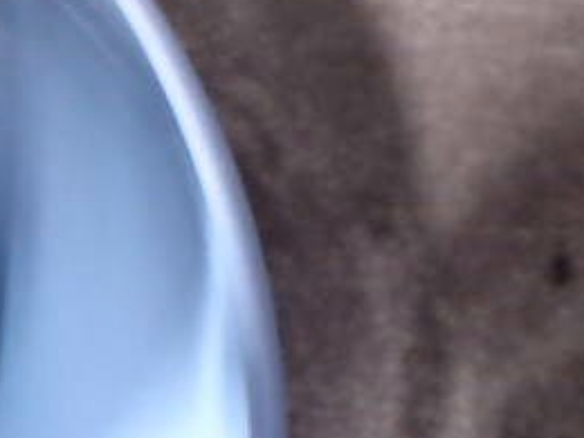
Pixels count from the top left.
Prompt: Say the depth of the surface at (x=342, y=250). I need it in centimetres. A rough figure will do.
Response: 14 cm

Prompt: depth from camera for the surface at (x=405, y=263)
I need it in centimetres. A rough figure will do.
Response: 14 cm

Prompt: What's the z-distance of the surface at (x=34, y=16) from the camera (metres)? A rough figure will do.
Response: 0.15 m

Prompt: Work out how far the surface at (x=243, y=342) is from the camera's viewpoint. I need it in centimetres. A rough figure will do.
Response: 13 cm

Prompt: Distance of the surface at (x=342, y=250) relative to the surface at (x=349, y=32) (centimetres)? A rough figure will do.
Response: 3 cm

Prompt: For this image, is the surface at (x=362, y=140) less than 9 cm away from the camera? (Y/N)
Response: N

